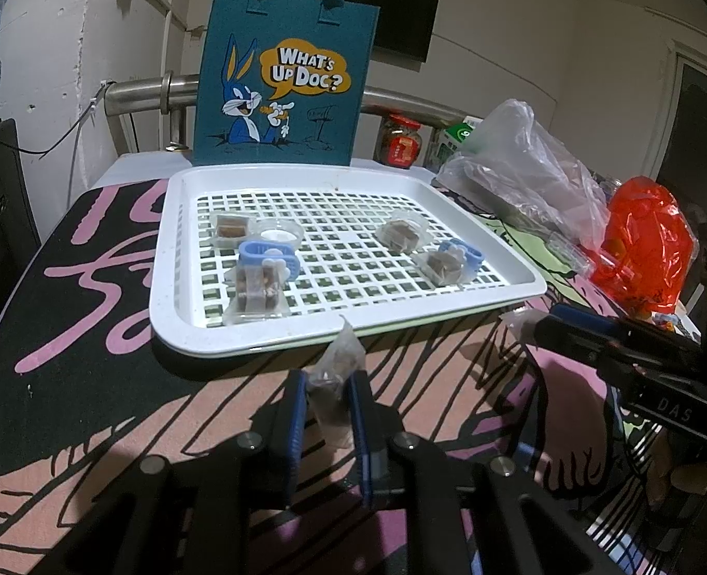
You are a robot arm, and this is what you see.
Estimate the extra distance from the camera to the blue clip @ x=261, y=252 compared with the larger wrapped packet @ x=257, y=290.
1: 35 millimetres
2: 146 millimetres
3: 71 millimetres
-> 1
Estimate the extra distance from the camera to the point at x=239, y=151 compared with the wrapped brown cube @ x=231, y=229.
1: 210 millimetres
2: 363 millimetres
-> 1
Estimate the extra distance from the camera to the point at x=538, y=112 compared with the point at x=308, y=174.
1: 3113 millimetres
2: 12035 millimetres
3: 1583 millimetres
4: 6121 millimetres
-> 3
